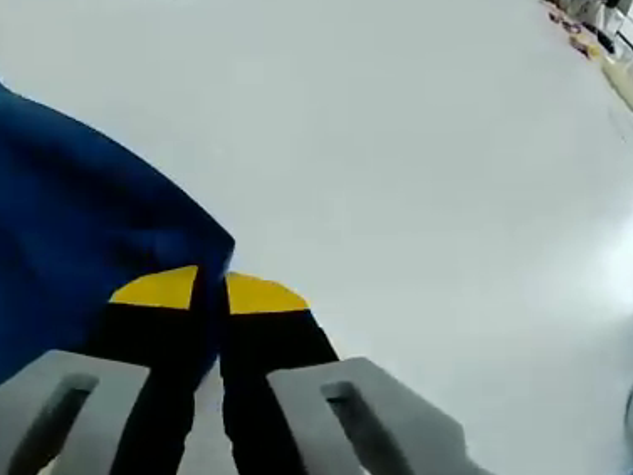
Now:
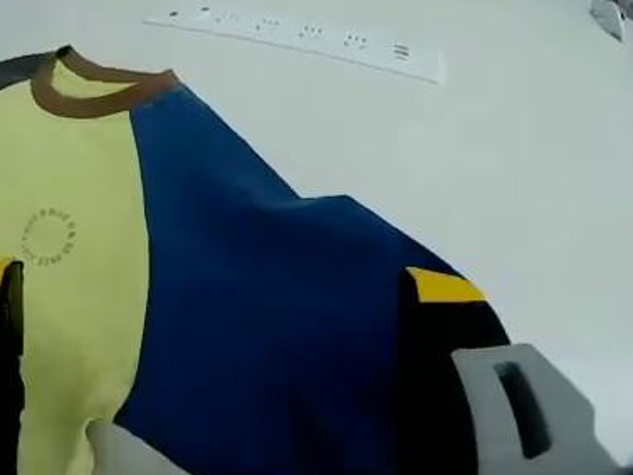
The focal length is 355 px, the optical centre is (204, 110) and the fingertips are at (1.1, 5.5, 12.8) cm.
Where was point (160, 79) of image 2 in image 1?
out of view
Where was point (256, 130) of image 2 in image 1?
[3, 59]
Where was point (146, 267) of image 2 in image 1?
out of view
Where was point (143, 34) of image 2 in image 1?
out of view
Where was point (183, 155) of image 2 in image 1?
out of view
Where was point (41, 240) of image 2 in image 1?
out of view
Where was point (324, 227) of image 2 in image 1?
[29, 127]
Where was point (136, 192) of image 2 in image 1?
out of view
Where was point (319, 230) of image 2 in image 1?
[25, 127]
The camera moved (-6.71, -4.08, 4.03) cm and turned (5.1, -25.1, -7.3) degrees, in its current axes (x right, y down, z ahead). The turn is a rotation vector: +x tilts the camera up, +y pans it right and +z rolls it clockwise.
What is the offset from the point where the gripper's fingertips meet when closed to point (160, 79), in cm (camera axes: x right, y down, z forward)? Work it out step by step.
In image 1: out of view, so can't triangulate
Depth by eye ≈ 26.4 cm
Right of the camera = (x − centre x) × depth / focal length = (160 − 204) × 26.4 / 355 = -3.3 cm
Down from the camera = (y − centre y) × depth / focal length = (79 − 110) × 26.4 / 355 = -2.3 cm
From the fingertips = (right, down, depth) − fingertips = (-3.3, -2.3, 26.4) − (1.1, 5.5, 12.8) = (-4.4, -7.8, 13.6) cm
If I closed now, would that point be between the fingertips? no
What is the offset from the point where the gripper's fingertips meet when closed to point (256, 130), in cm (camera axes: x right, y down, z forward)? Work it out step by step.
In image 1: (3, 59)
Lens distortion: too large to triangulate
Depth by eye ≈ 21.8 cm
Right of the camera = (x − centre x) × depth / focal length = (256 − 204) × 21.8 / 355 = 3.2 cm
Down from the camera = (y − centre y) × depth / focal length = (130 − 110) × 21.8 / 355 = 1.2 cm
From the fingertips = (right, down, depth) − fingertips = (3.2, 1.2, 21.8) − (1.1, 5.5, 12.8) = (2.1, -4.3, 9.0) cm
If I closed now, would that point be between the fingertips? no
